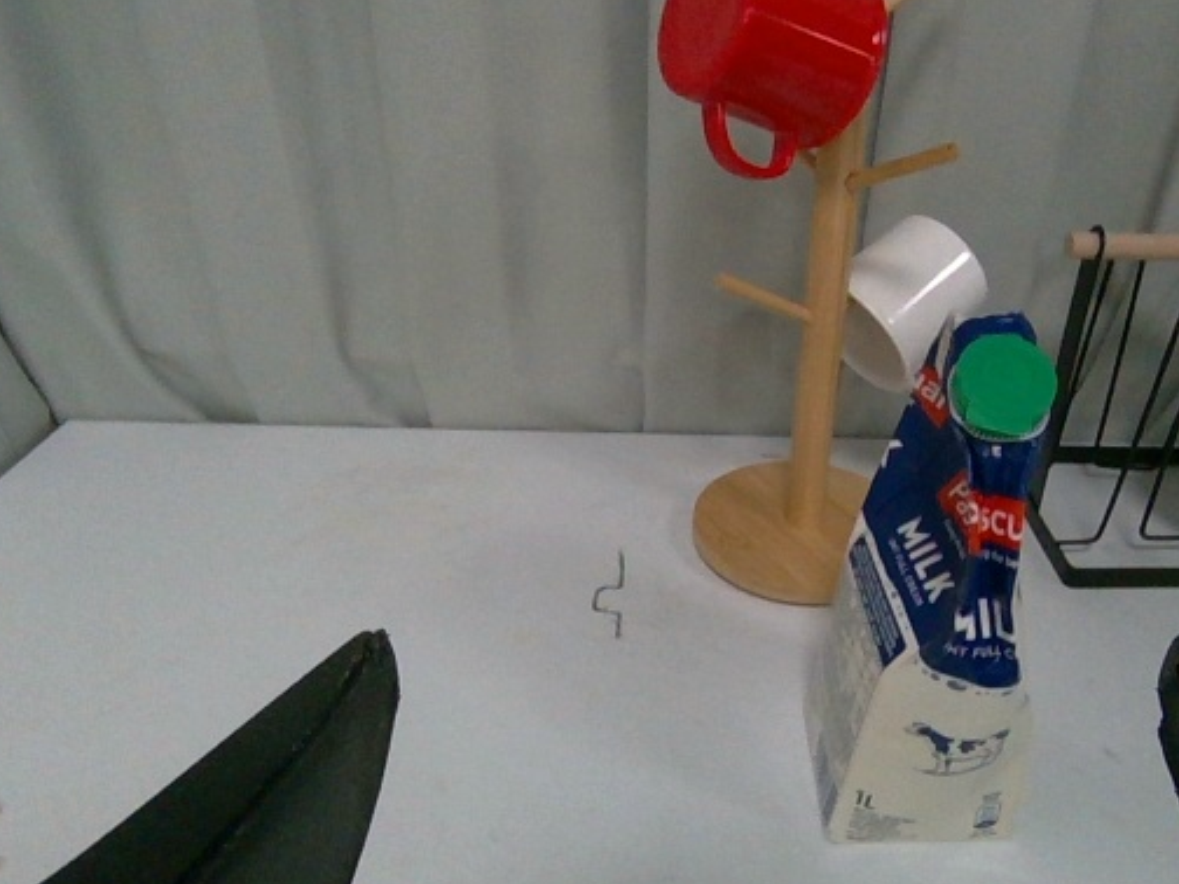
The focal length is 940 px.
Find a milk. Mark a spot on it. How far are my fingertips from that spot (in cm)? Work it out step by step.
Where the fingertips would meet: at (758, 642), depth: about 10.2 cm
Milk: at (936, 592), depth: about 32.4 cm
Forward = object depth - fingertip depth = 32.4 - 10.2 = 22.2 cm
Right of the fingertips: about 8.1 cm
Down from the fingertips: about 3.0 cm
Straight-line distance = sqrt(forward^2 + right^2 + down^2) = sqrt(22.2^2 + 8.1^2 + 3.0^2) = 23.8 cm
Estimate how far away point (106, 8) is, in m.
0.473
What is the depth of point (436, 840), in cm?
37.2
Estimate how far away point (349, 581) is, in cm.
50.7
